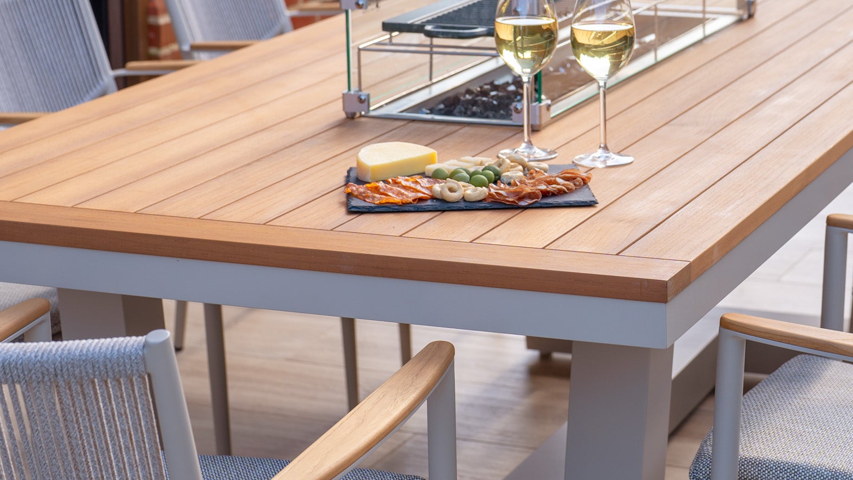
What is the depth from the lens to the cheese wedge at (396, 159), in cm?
195.2
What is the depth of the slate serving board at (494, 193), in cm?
184.2
